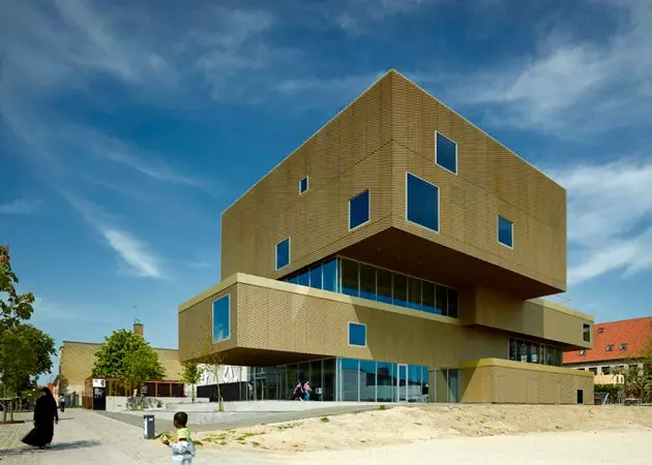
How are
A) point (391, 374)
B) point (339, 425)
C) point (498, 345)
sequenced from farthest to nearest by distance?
point (498, 345), point (391, 374), point (339, 425)

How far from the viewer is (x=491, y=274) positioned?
40.1 meters

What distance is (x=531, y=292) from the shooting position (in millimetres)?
45156

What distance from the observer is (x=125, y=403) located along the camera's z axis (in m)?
57.0

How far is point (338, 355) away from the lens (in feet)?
116

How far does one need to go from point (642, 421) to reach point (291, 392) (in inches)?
816

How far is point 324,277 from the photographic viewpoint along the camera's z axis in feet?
125

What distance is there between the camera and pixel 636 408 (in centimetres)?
4322

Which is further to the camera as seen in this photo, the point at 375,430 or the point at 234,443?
the point at 375,430

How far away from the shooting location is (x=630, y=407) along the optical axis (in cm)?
4331

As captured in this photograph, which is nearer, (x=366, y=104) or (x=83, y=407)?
(x=366, y=104)

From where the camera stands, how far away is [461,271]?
39.2 meters

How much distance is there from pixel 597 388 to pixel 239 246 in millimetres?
44910

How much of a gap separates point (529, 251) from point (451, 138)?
382 inches

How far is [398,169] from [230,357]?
46.6 feet

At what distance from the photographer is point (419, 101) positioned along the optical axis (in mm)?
34125

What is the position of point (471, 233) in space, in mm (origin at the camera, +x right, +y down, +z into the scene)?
(7700, 27, 36312)

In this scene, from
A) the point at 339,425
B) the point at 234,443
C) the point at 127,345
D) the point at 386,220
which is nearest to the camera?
the point at 234,443

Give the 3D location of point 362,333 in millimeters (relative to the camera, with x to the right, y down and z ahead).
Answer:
(1959, 5380, 36562)

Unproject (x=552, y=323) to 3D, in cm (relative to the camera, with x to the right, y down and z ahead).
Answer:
(1677, 679, 5084)

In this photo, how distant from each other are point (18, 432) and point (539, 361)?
37.6m

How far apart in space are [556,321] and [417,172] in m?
24.1

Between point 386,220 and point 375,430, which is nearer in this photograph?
point 375,430
